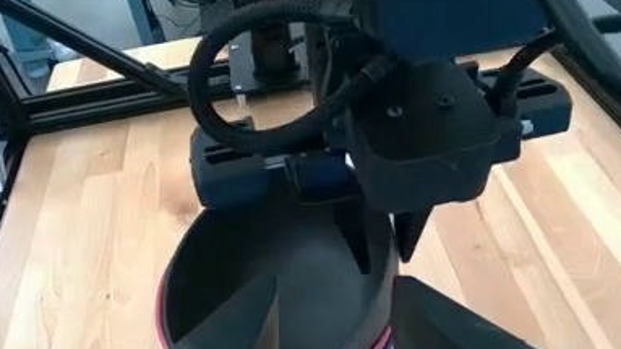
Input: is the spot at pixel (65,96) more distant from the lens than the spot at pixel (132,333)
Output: Yes
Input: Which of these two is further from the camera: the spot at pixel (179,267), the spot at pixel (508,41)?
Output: The spot at pixel (179,267)
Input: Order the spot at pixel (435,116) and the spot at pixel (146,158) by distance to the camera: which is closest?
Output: The spot at pixel (435,116)
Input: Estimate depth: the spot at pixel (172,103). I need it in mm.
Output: 725 millimetres
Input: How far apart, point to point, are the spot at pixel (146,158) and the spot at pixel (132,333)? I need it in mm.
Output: 257 millimetres
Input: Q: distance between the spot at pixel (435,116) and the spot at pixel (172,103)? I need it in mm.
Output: 583 millimetres
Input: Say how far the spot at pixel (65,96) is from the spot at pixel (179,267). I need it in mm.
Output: 528 millimetres
